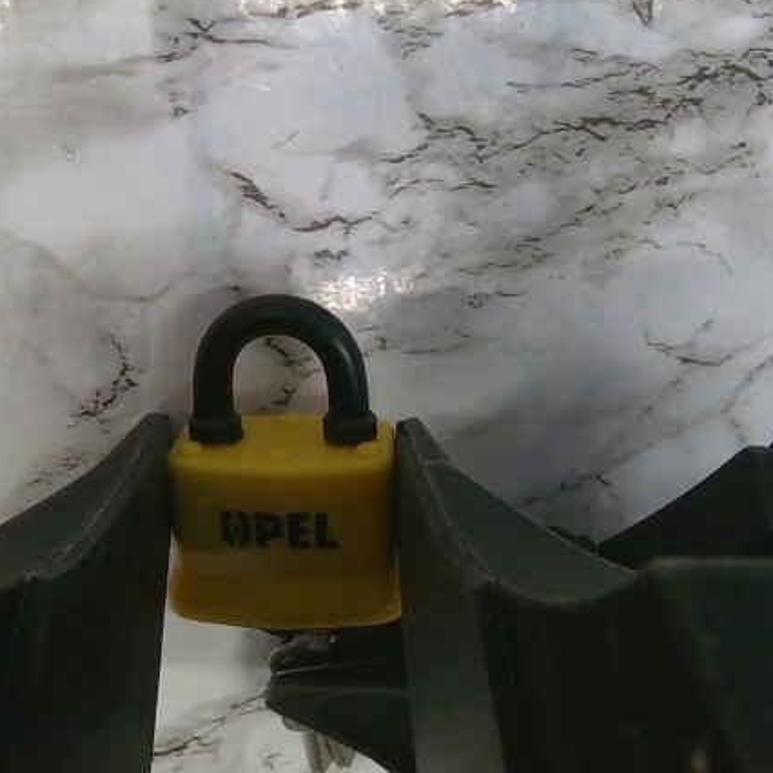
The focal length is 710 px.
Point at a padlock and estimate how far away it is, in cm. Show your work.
Pixel: (283, 499)
Opposite edges: (284, 296), (284, 628)
Apparent size = 628 - 296 = 332 px
Real size ≈ 6.4 cm
Depth = focal length · real size / apparent size = 710 · 6.4 / 332 = 13.7 cm
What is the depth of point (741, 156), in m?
0.167
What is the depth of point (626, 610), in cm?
4.2
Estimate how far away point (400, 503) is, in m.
0.127
